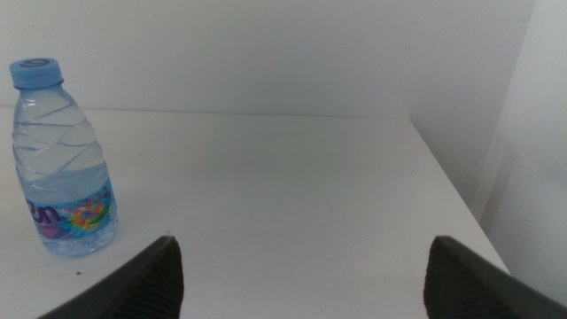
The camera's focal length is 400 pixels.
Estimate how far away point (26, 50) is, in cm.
58.9
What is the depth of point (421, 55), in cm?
60.2
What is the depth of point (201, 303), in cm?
31.1
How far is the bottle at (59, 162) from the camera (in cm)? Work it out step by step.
Physical size ≈ 16.4 cm
Endpoints: (30, 59), (85, 253)
Size in the image = sqrt((85 - 30)^2 + (253 - 59)^2) = 202 px
Distance = focal length * physical size / size in the image = 400 * 16.4 / 202 = 32.5 cm
